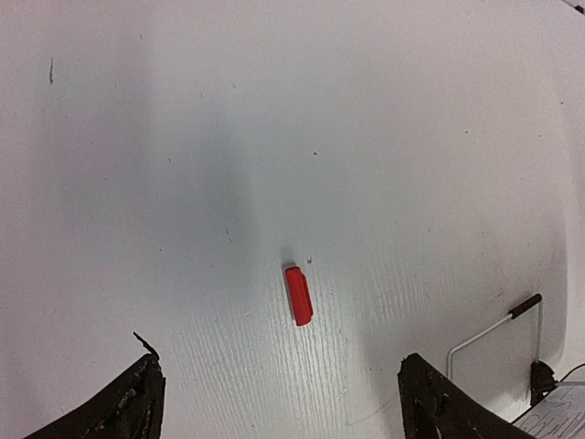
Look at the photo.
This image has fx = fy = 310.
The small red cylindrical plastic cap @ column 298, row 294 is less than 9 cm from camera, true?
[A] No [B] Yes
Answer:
A
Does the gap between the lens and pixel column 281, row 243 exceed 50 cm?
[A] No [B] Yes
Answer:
A
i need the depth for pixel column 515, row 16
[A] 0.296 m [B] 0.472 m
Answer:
A
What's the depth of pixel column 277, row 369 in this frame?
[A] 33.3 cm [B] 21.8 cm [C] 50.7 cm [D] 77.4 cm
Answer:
B
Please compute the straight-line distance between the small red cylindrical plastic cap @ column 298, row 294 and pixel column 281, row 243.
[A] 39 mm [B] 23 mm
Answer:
A
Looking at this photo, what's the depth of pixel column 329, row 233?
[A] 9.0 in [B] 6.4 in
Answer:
A
